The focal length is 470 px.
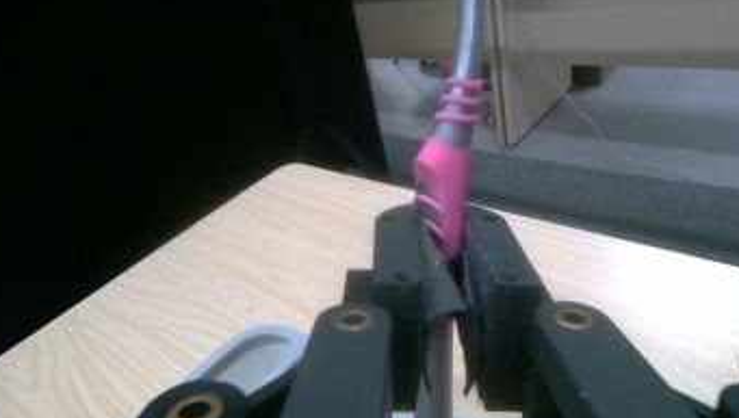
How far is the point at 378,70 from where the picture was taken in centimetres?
273.9

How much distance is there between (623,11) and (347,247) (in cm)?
129.7

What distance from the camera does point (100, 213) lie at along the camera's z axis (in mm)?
856

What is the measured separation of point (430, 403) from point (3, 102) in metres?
0.860

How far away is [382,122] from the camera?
2.180 m

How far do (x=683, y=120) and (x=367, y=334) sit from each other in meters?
2.005

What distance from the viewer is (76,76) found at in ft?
2.589

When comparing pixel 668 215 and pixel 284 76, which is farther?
pixel 668 215

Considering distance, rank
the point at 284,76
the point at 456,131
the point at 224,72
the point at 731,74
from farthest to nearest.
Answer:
the point at 731,74, the point at 284,76, the point at 224,72, the point at 456,131

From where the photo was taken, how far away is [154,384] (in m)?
0.370

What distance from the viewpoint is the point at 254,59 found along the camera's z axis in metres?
1.075

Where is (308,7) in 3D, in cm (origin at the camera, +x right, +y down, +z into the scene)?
(-14.7, -49.0, 115.4)

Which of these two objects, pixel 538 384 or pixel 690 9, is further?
pixel 690 9

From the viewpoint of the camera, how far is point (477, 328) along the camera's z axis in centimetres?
8.2

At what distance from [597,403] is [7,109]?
0.895 metres

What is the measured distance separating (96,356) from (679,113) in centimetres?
197.1

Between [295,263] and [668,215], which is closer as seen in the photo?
[295,263]

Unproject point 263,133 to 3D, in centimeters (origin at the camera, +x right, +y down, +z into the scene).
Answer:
(-25.2, -18.1, 113.5)

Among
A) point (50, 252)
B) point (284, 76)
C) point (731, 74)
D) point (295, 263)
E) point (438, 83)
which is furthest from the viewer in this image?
point (438, 83)

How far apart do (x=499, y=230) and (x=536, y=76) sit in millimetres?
1854

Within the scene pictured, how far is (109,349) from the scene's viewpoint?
0.415m

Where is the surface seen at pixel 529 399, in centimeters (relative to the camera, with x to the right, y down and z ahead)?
(2.6, 3.1, 7.5)

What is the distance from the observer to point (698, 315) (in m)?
0.303
